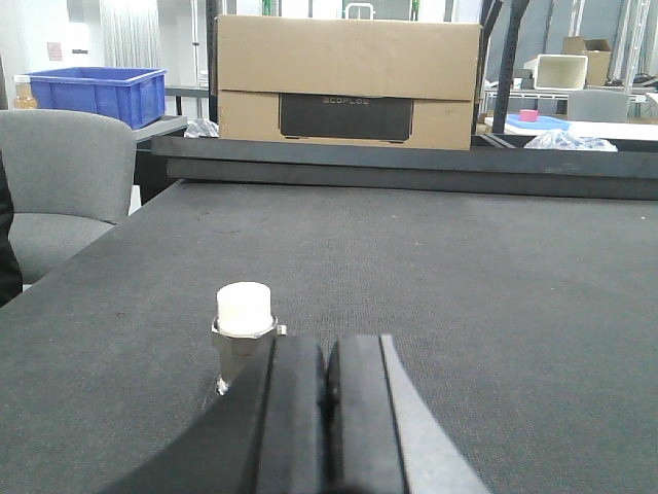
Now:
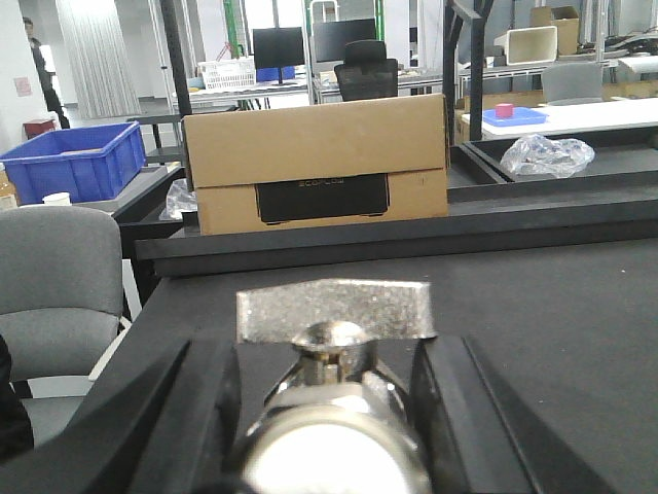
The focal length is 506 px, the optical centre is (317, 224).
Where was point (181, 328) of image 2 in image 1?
[188, 212]
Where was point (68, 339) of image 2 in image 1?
[68, 245]
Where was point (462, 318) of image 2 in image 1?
[475, 231]
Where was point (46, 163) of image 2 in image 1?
[71, 85]
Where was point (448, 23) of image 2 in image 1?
[485, 8]
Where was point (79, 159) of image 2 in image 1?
[104, 85]
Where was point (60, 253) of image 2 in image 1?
[73, 159]
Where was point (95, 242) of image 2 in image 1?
[109, 151]
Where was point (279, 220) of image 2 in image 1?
[298, 135]
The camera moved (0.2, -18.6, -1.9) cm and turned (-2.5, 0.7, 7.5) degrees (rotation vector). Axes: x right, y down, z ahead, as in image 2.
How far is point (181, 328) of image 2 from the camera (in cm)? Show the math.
In image 1: (188, 212)
Lens distortion: small
With the camera's turn undone = (188, 212) rotated by (2.5, -0.7, -7.5) degrees = (179, 207)
Shift in y = 207 − 328 = -121 px
Pixels from centre = 207 − 224 = -17 px
Depth = (focal length × move down − pixels from centre × move ahead) / shift = (506 × (-18.6) − (-17) × (-1.9)) / (-121) = (-9411.6 − 32.3) / (-121) = -9443.9 / (-121) = 78.0 cm
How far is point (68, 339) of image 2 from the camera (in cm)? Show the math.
In image 1: (68, 245)
Lens distortion: small
With the camera's turn undone = (68, 245) rotated by (2.5, -0.7, -7.5) degrees = (64, 256)
Shift in y = 256 − 339 = -83 px
Pixels from centre = 256 − 224 = 32 px
Depth = (focal length × move down − pixels from centre × move ahead) / shift = (506 × (-18.6) − 32 × (-1.9)) / (-83) = (-9411.6 − (-60.8)) / (-83) = -9350.8 / (-83) = 112.7 cm
